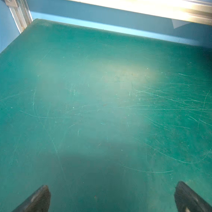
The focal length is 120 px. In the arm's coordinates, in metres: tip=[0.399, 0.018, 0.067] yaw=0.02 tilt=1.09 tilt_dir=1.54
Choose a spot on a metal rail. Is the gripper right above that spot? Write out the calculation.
Metal rail: pixel (147, 6)
Going straight down, the gripper lands at: (104, 195)
Offset right in the picture ≈ 0.079 m
Offset up in the picture ≈ 0.320 m
Picture right, in the arm's axes = (cos(yaw), sin(yaw)) = (cos(0.02), sin(0.02)) = (1.000, 0.020)
Picture up, in the arm's axes = (-sin(yaw), cos(yaw)) = (-0.020, 1.000)
Move = offset right × picture right + offset up × picture up = 0.079 × (1.000, 0.020) + 0.320 × (-0.020, 1.000) = (0.073, 0.322) m
New position = tip + move = (0.399, 0.018) + (0.073, 0.322) = (0.472, 0.340) m
Distance to move = √(0.073² + 0.322²) = 0.330 m
Lined up (within 0.02 m)? 0.330 ≥ 0.02, so no
